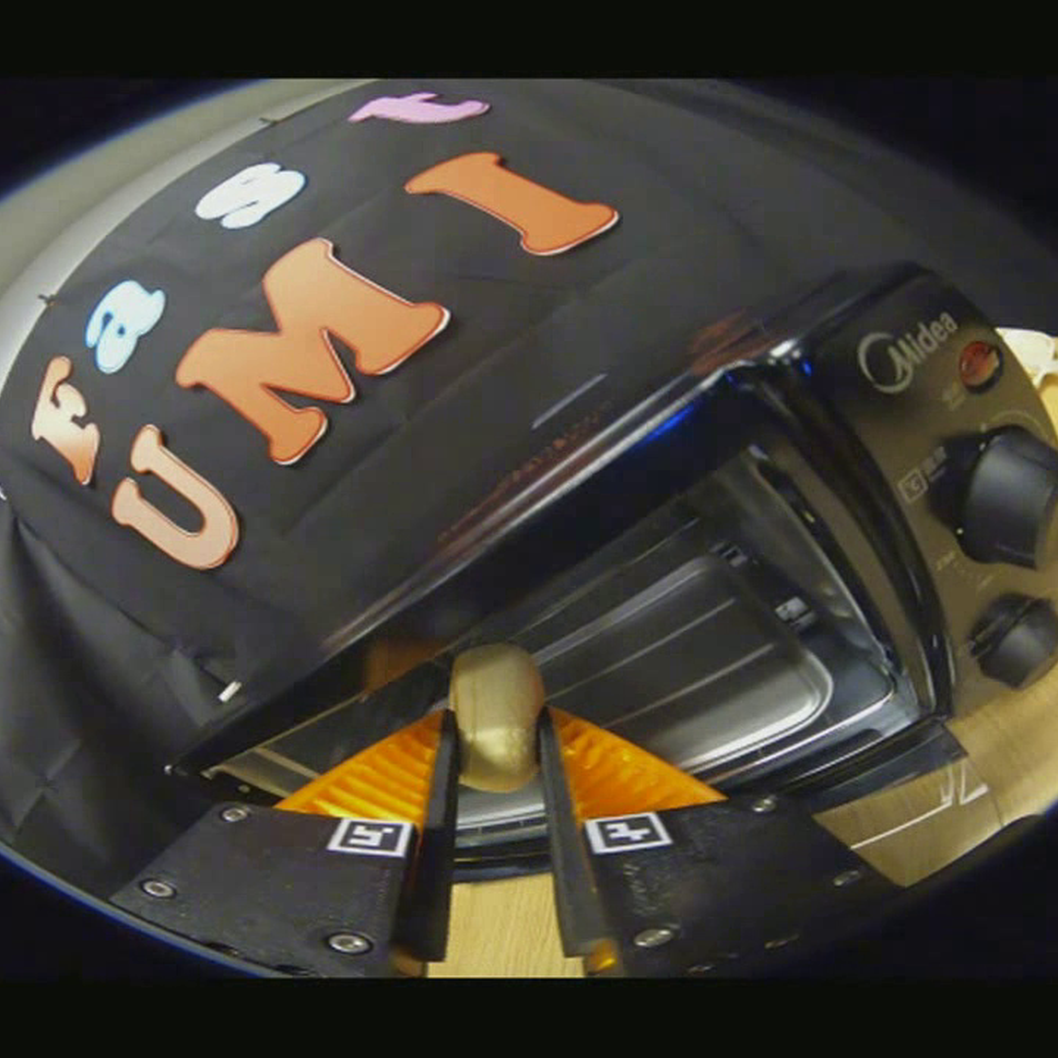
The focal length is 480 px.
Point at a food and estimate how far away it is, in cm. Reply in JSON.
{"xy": [497, 714], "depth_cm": 13.3}
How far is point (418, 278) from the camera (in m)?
0.584
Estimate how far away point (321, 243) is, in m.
0.550
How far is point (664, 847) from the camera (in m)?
0.061
